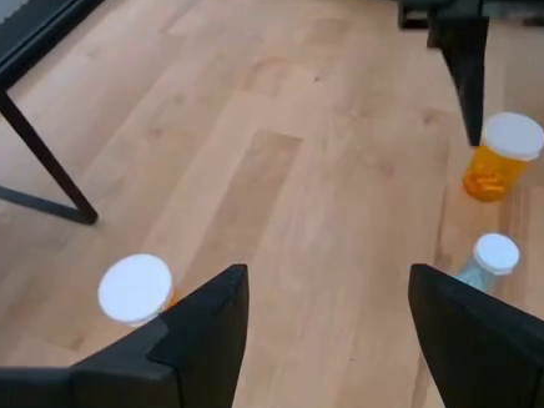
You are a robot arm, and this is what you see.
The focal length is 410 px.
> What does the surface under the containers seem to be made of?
Light-coloured wood
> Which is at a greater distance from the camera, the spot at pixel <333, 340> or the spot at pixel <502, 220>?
spot at pixel <502, 220>
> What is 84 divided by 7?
Twelve
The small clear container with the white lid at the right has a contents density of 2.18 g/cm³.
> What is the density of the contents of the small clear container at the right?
The density of its contents is 2.18 g/cm³.
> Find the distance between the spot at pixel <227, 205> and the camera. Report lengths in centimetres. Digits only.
36.2
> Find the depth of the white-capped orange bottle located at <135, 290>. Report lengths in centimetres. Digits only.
24.6
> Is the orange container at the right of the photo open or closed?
Closed
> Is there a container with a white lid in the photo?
Yes, there are containers with white lids in the photo.
